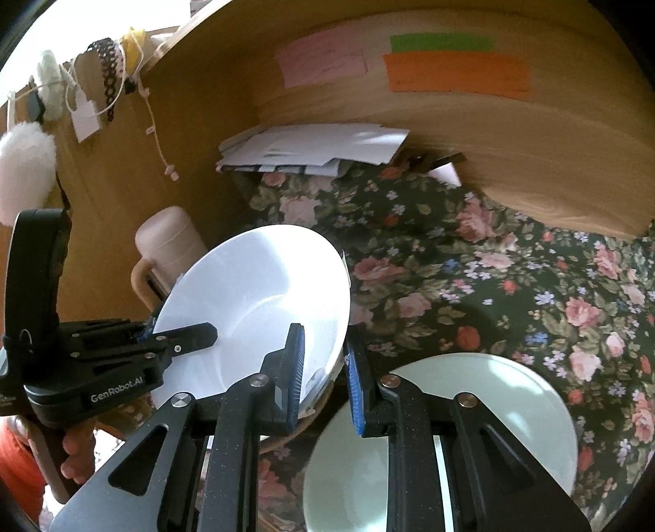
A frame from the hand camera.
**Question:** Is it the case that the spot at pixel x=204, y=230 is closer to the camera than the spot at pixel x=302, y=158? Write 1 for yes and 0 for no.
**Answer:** 0

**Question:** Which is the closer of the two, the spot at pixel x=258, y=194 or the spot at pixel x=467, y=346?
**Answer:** the spot at pixel x=467, y=346

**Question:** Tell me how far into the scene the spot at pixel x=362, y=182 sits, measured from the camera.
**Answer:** 28.1 cm

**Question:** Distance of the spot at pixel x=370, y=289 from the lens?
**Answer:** 28.6 cm

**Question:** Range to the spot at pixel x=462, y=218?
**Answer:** 28.1 cm

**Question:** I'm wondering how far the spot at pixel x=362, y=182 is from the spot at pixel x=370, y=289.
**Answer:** 12.5 cm

